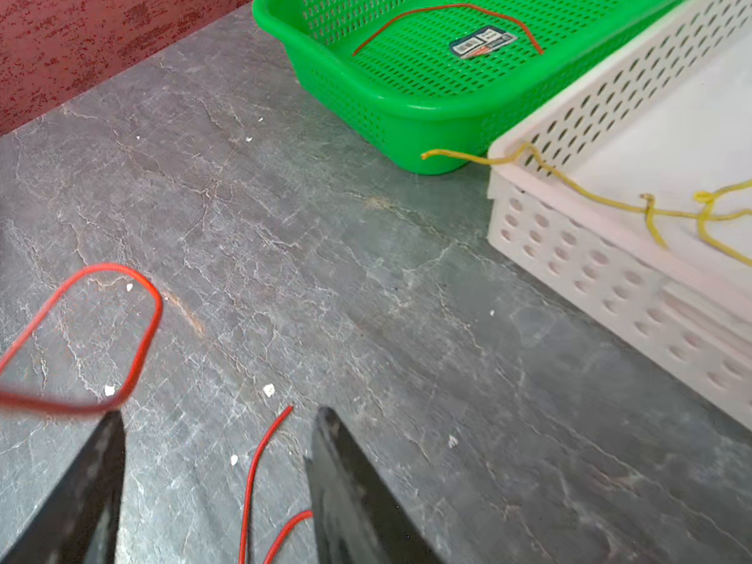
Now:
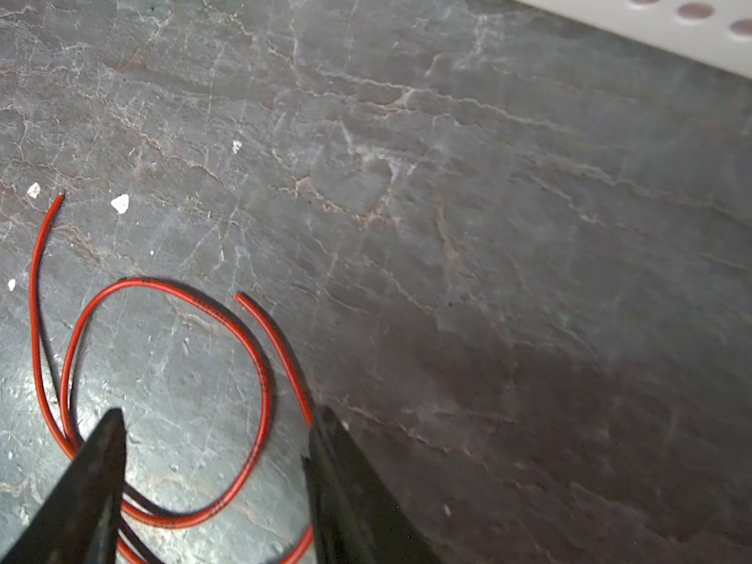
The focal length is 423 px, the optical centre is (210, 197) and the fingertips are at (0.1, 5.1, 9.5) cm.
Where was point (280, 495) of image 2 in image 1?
out of view
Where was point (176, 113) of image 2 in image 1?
[401, 385]
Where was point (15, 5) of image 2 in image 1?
[286, 239]
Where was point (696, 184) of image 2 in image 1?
out of view
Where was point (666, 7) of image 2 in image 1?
out of view
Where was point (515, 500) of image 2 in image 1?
out of view
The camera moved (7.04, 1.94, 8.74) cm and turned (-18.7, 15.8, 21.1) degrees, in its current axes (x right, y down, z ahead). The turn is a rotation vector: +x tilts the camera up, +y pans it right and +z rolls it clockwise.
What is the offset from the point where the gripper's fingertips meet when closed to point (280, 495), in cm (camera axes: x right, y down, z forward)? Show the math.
Match in image 1: out of view, so can't triangulate
Depth ≈ 15.3 cm
Right of the camera ≈ 2.6 cm
Down from the camera ≈ 10.1 cm
Offset = (right, down, depth) - fingertips = (2.6, 10.1, 15.3) - (0.1, 5.1, 9.5) = (2.5, 5.0, 5.8) cm
Between the fingers? no
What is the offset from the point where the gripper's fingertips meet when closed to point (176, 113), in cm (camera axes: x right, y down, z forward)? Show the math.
Match in image 1: (401, 385)
Lens distortion: small
Corrected for the turn = (401, 385) rotated by (18.7, -15.8, -21.1) degrees = (290, 181)
Parallax in x = 290 - 176 = 114 px
Pixels from centre = 290 - 210 = 80 px
Depth = (focal length · move right - pixels from centre · move ahead) / parallax = (423 · 7.04 - 80 · 8.74) / 114 = (2977.92 - 699.2) / 114 = 2278.72 / 114 = 20.0 cm
Right of the camera ≈ -1.6 cm
Down from the camera ≈ -3.7 cm
Offset = (right, down, depth) - fingertips = (-1.6, -3.7, 20.0) - (0.1, 5.1, 9.5) = (-1.7, -8.8, 10.5) cm
Between the fingers? no
